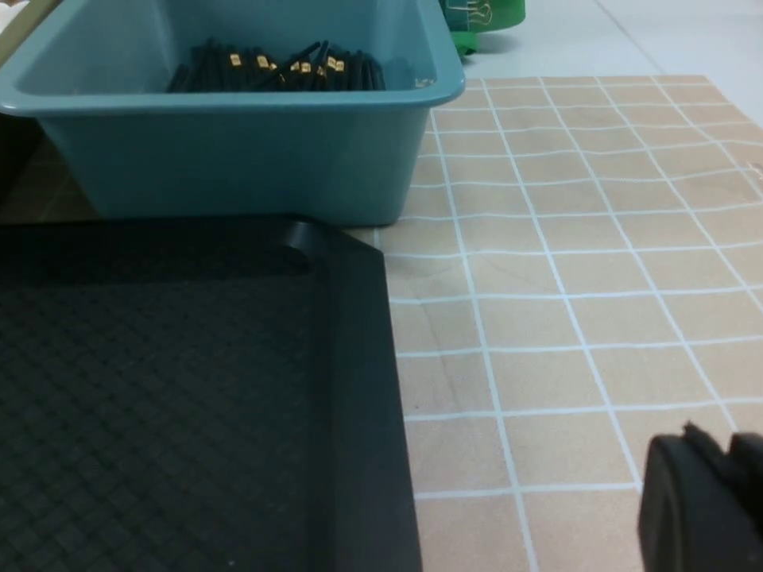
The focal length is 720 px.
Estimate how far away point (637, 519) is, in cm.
28.1
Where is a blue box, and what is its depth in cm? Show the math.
Pixel: (239, 150)
Edges: (3, 113), (427, 113)
Size in pixels = 427 - 3 = 424 px
Real size ~ 19.9 cm
Depth = focal length * real size / size in pixels = 720 * 19.9 / 424 = 33.8 cm
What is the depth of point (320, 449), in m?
0.30
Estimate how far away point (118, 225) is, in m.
0.39
